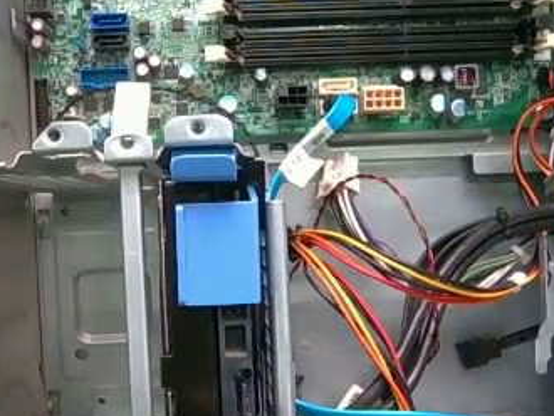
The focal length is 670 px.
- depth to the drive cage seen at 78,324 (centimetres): 31.5
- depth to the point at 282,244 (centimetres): 18.1
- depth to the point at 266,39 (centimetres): 30.5
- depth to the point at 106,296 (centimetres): 31.7
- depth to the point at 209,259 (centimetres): 16.8
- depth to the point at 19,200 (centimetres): 28.2
